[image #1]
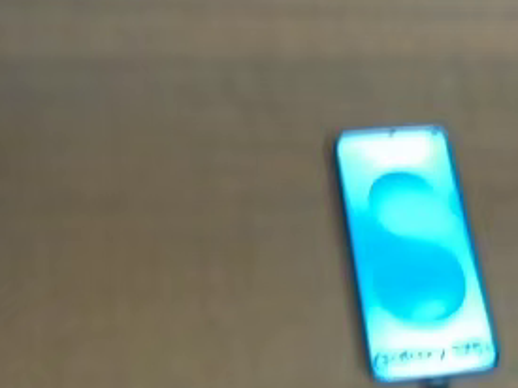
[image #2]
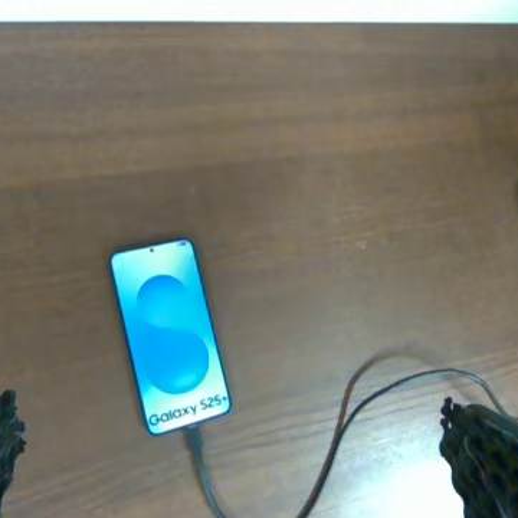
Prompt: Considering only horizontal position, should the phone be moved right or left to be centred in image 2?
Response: Right.

